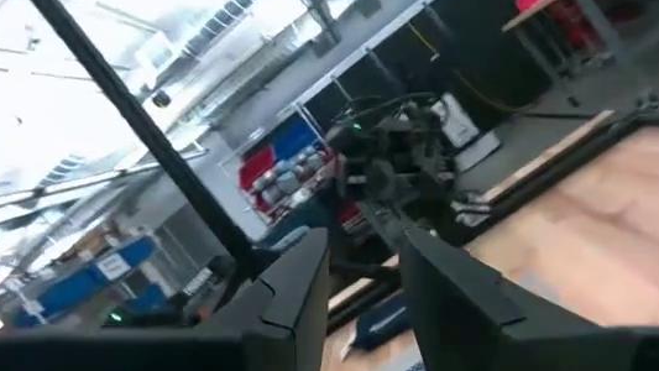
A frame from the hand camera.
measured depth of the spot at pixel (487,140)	174.8 in.
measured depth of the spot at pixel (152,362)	1.4 in.
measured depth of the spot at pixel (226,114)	202.9 in.
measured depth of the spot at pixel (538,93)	178.1 in.
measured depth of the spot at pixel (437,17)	182.2 in.
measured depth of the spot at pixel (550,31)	169.1 in.
